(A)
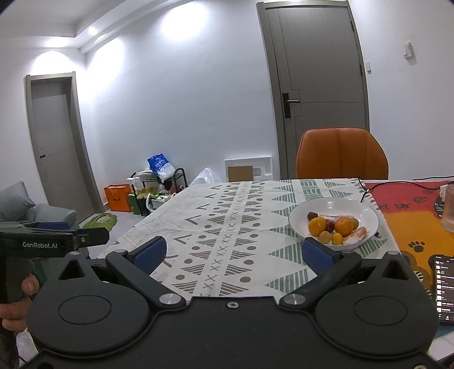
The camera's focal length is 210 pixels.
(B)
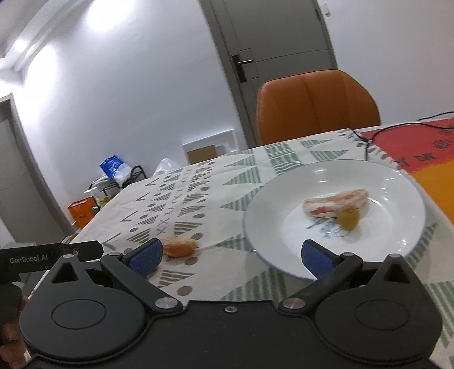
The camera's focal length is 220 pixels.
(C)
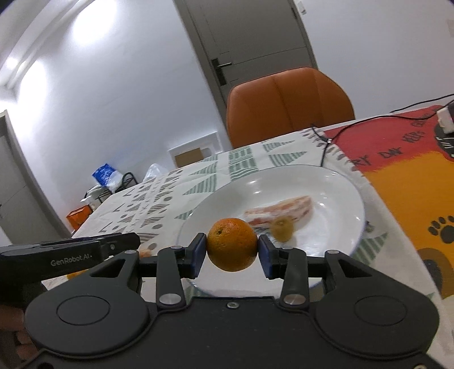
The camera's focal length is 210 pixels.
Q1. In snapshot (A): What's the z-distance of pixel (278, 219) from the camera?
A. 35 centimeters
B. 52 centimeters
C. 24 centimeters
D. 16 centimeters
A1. B

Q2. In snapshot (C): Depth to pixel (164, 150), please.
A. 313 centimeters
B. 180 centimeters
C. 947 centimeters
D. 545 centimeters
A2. B

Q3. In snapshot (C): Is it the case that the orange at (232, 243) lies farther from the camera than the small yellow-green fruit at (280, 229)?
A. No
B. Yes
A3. A

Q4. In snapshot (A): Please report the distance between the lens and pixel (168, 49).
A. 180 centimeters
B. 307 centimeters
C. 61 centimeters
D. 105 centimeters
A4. A

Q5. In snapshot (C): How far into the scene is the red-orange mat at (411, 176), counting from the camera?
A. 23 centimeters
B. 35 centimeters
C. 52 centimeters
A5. A

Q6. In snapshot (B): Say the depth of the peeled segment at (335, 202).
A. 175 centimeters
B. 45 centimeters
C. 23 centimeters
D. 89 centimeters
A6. C

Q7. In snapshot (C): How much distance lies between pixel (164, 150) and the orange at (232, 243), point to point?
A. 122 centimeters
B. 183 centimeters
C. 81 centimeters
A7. B

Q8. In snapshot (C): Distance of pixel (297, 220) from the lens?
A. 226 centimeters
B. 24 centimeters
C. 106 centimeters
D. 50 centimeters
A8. B

